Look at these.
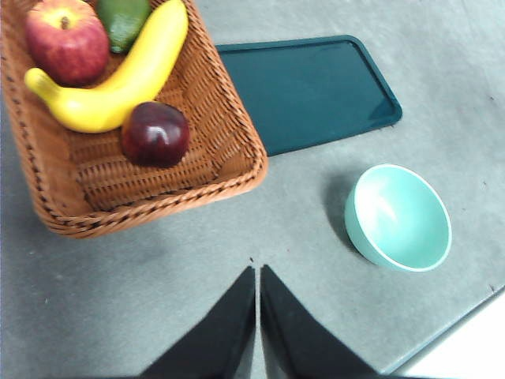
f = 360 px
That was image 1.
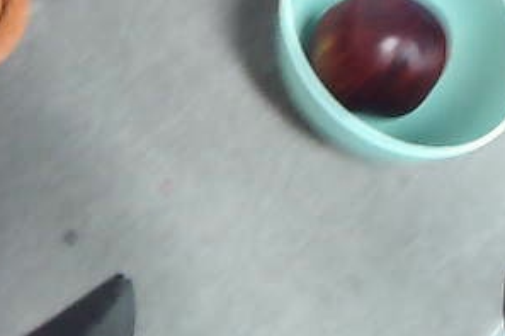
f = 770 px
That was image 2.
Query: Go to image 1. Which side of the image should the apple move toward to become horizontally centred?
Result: right
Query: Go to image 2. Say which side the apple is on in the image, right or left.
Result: right
